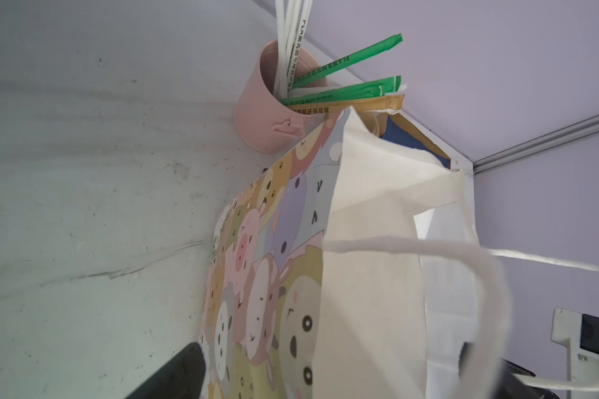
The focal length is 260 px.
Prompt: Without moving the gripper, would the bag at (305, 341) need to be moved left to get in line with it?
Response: no

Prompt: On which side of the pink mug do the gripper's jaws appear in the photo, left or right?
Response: right

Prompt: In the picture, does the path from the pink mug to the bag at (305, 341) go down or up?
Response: down

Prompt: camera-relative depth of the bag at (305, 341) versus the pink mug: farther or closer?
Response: closer

